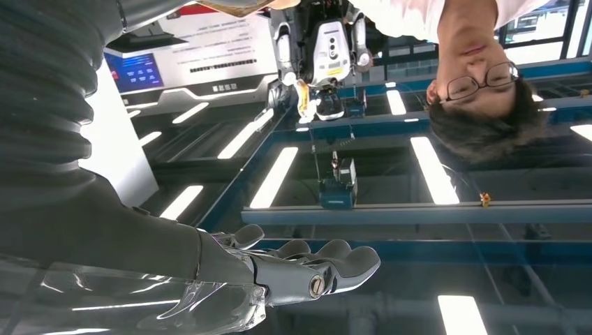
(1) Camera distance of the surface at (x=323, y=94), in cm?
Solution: 262.9 cm
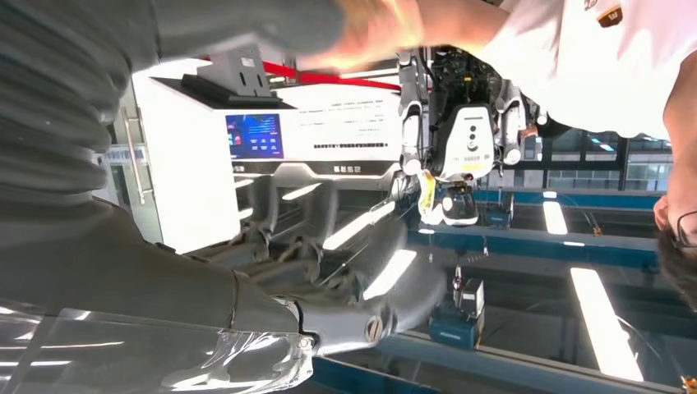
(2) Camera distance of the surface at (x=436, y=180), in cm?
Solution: 243.0 cm
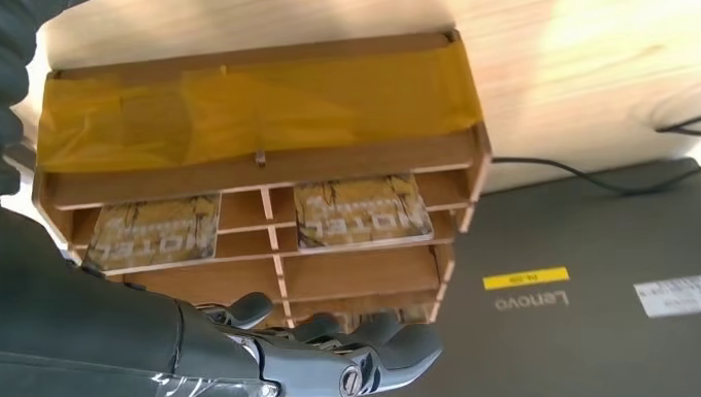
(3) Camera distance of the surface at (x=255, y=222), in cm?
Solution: 22.4 cm
